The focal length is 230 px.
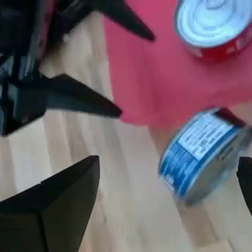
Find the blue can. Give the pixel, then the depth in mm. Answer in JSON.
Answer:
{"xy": [203, 154], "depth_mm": 148}

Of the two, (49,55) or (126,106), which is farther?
(49,55)

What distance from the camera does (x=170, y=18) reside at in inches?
11.09

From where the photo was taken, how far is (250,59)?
8.52 inches

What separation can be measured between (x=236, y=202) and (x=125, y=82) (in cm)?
18.6

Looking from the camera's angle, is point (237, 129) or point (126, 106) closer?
point (237, 129)

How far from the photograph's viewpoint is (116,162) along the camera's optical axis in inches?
11.39

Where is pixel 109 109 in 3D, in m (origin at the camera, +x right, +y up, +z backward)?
(-0.012, 0.013, -0.178)

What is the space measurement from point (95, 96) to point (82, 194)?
10.5 centimetres

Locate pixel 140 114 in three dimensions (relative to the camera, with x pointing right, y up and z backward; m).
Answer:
(0.018, 0.014, -0.273)

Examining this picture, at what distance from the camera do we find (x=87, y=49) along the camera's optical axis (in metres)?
0.36

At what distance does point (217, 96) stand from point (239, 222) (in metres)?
0.12

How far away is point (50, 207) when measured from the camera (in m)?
0.07

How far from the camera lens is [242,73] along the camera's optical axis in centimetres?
21.9

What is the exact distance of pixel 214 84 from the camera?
233mm

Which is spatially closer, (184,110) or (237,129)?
(237,129)

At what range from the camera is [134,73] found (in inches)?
11.36

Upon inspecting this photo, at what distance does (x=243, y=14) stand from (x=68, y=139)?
10.76 inches
